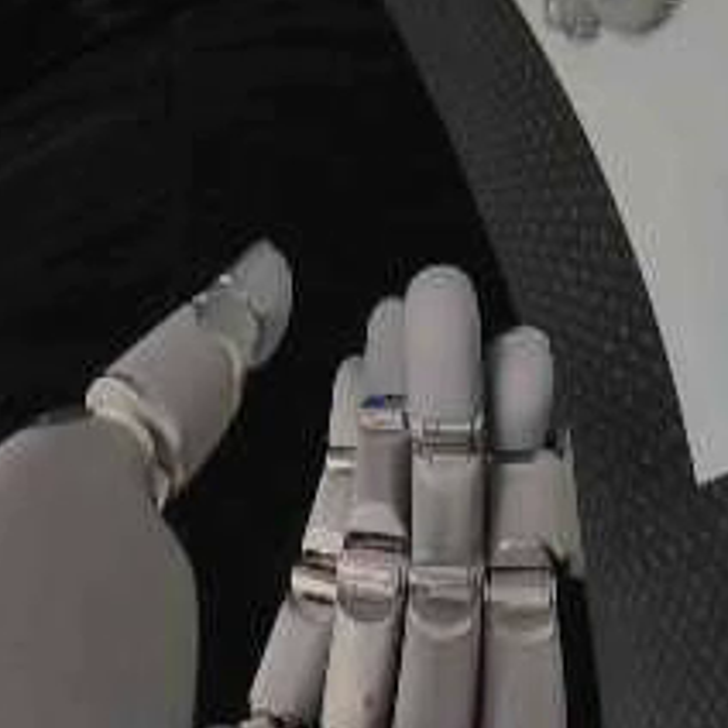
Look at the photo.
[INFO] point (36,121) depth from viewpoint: 106 centimeters.
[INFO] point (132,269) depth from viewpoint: 92 centimeters.
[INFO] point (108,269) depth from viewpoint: 92 centimeters.
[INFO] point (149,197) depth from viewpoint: 99 centimeters.
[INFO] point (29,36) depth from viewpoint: 104 centimeters.
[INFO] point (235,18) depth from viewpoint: 118 centimeters.
